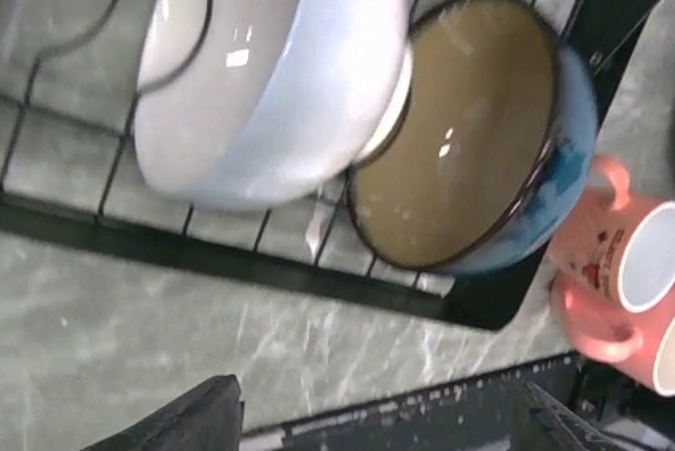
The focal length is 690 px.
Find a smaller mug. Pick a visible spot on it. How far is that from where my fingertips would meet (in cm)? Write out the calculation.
Where the fingertips would meet: at (372, 394), depth: about 14.9 cm
Smaller mug: at (620, 241), depth: about 39.3 cm
Forward = object depth - fingertip depth = 39.3 - 14.9 = 24.4 cm
Right of the fingertips: about 13.1 cm
Down from the fingertips: about -5.9 cm
Total distance = sqrt(forward^2 + right^2 + down^2) = sqrt(24.4^2 + 13.1^2 + (-5.9)^2) = 28.3 cm
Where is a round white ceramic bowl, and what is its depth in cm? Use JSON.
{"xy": [282, 101], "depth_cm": 19.0}
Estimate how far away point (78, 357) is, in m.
0.31
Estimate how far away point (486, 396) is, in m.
0.51
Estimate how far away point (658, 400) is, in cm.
60.1
